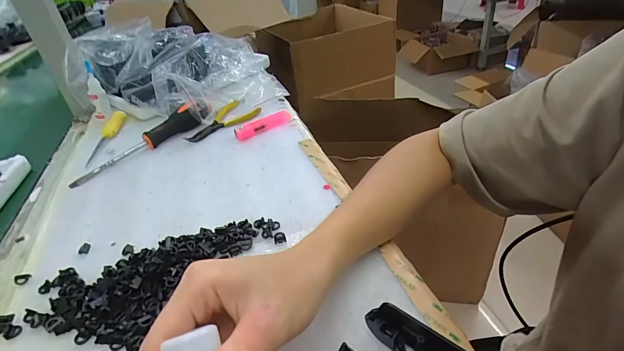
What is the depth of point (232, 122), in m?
0.48
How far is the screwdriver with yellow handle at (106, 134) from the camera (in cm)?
48.1
